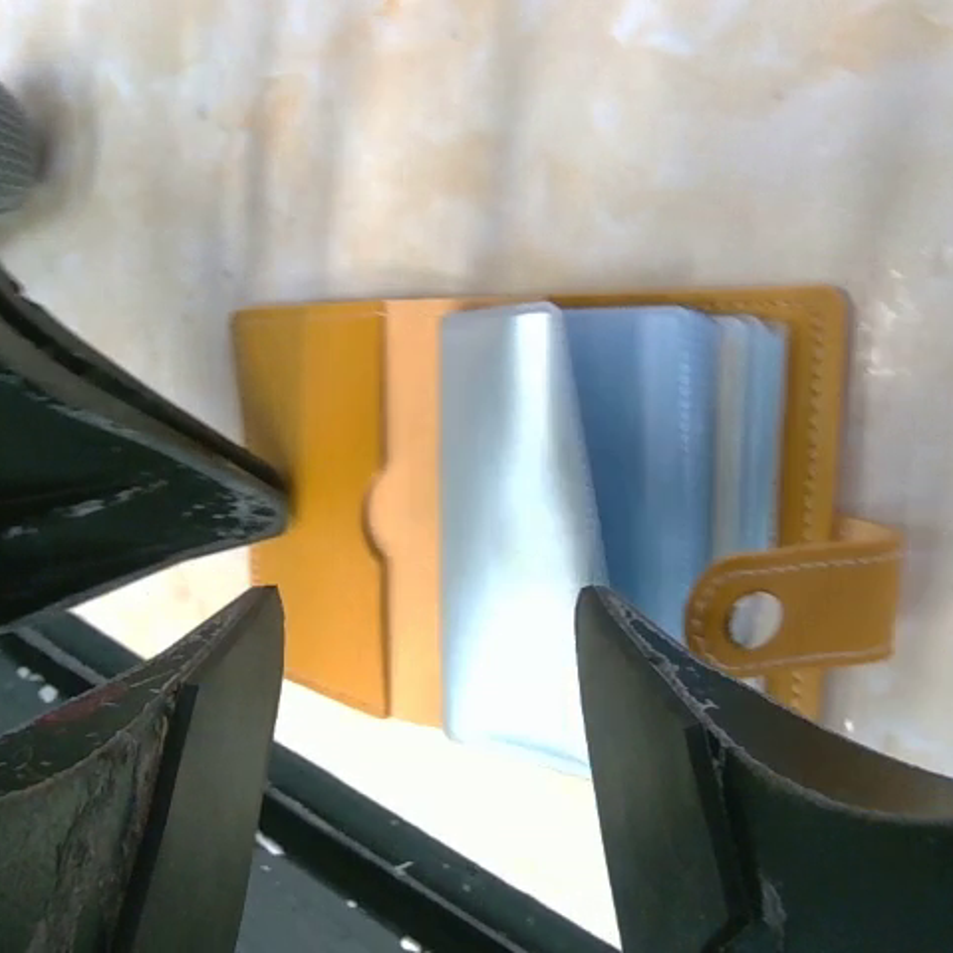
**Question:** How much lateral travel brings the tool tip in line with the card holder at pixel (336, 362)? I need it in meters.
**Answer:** left 0.025

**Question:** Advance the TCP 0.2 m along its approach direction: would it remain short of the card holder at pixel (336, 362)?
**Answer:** No.

